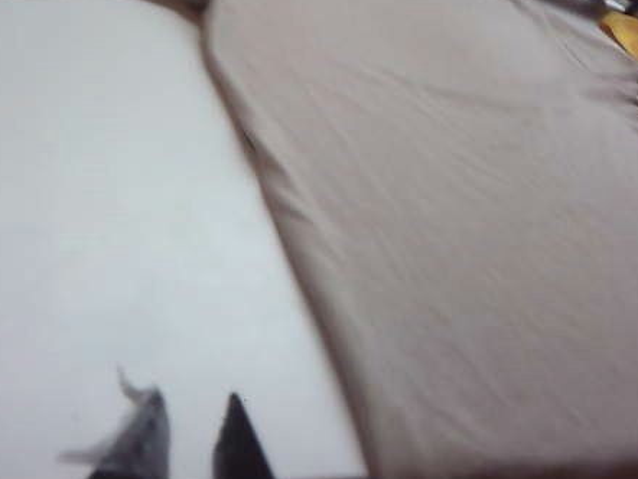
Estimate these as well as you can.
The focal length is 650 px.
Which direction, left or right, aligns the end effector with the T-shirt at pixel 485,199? Right, that's it.
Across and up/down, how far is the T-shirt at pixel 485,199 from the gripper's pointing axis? Shift 15.0 cm right and 14.4 cm down.
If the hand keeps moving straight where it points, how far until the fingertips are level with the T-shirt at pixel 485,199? Around 28.1 cm forward.
